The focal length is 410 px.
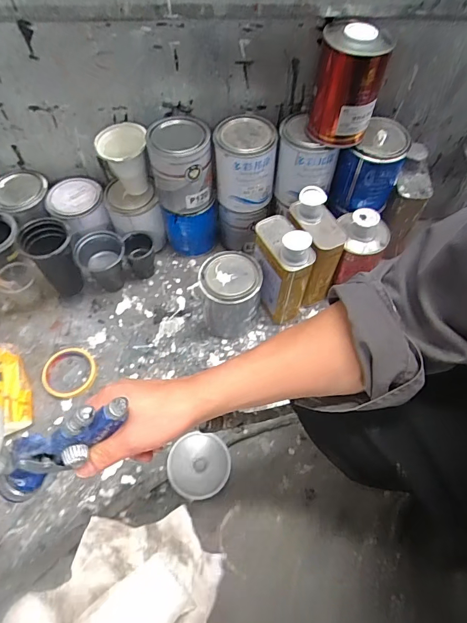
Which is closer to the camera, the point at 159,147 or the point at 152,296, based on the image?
the point at 159,147

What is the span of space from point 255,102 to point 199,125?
4.09 inches

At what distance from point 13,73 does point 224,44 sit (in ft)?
1.165

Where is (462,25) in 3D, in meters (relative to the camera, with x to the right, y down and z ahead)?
(0.337, -0.422, 0.604)

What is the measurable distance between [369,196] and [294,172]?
0.511ft

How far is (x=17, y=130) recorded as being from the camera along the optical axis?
764 mm

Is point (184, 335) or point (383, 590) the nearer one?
point (383, 590)

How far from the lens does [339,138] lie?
646 mm

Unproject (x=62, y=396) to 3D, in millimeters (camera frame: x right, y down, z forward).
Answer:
(-302, 150, 724)

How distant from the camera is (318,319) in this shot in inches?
15.66

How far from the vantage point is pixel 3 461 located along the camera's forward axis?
0.331 meters

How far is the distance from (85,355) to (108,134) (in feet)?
1.317

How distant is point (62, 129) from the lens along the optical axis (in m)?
0.759

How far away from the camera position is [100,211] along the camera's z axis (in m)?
0.817

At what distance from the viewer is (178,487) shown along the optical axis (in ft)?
2.083

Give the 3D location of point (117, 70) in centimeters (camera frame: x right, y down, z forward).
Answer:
(-18.8, -38.9, 66.1)

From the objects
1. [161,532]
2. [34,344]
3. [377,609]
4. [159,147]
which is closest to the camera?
[161,532]

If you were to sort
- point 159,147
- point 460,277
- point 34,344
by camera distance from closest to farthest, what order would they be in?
1. point 460,277
2. point 159,147
3. point 34,344

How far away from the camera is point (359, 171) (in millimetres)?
705

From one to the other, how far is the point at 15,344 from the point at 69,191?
1.022ft

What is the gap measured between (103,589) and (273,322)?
1.757ft

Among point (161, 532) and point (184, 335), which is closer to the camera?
point (161, 532)

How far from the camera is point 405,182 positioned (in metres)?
0.768
